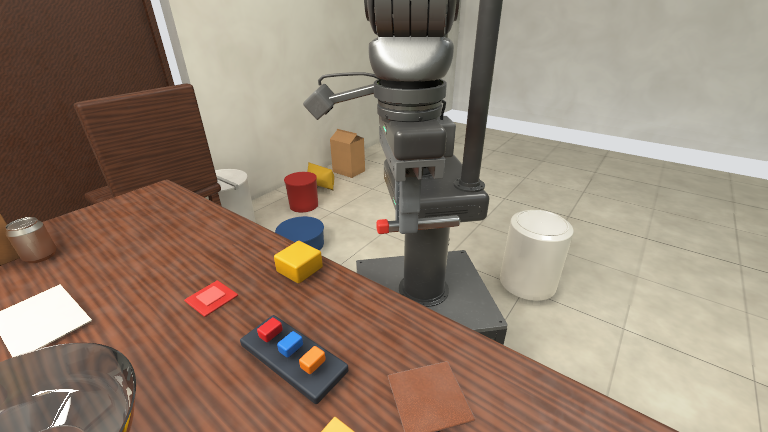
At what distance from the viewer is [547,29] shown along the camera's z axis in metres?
3.916

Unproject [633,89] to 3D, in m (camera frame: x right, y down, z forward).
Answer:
(2.479, -1.257, 3.687)

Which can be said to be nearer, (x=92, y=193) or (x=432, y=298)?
(x=432, y=298)

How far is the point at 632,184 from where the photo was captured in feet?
9.653

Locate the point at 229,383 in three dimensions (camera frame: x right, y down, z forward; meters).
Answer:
(-0.260, 0.282, 0.624)

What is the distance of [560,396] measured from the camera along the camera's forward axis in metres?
0.598

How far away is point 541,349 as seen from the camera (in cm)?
157.9

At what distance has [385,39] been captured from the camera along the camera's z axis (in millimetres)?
321

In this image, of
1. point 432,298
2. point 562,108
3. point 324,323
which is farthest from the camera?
point 562,108

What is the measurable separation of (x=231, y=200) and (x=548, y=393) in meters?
1.987

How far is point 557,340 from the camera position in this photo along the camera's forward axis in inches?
63.74

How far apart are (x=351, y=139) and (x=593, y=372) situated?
87.48 inches

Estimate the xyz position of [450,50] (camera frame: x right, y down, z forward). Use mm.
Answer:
(58, -144, 323)

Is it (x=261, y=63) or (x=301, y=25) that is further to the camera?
(x=301, y=25)

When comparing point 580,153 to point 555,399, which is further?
point 580,153

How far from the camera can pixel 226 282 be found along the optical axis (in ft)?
2.776

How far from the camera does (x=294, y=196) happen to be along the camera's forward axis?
2.538 meters

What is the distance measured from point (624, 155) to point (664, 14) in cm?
127.6

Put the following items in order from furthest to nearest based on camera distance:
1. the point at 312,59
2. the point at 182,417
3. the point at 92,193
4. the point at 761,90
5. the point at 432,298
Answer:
the point at 761,90
the point at 312,59
the point at 92,193
the point at 432,298
the point at 182,417

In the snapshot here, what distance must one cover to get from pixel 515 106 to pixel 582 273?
2.967 metres

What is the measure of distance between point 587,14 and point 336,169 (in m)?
2.932

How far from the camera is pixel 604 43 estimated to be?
144.65 inches

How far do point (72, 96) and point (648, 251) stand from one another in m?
3.128
